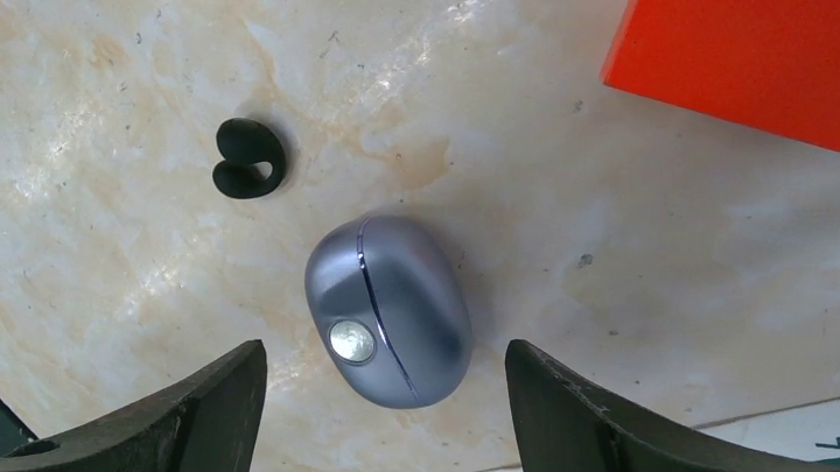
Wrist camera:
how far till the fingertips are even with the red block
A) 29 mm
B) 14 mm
B
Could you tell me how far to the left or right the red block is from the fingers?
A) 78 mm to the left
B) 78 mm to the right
B
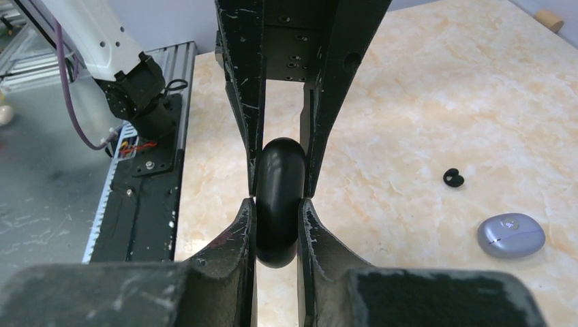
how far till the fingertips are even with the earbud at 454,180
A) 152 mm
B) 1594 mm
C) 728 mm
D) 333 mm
A
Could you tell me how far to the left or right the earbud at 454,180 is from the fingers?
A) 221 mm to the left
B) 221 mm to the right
B
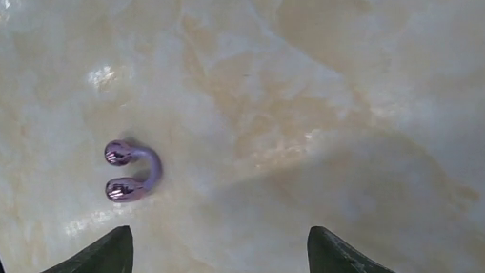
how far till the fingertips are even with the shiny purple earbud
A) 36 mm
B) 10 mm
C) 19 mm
A
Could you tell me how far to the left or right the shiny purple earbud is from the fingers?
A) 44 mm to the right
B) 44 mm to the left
B
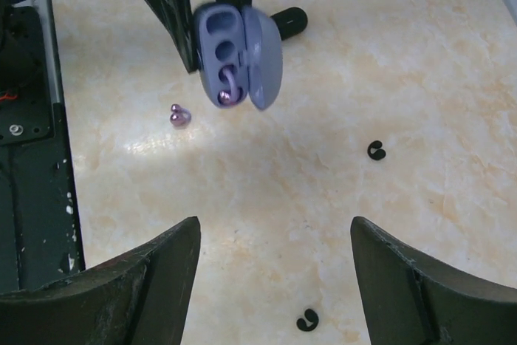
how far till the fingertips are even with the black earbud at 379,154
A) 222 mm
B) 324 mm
A
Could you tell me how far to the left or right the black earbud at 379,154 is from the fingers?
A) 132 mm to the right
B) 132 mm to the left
A
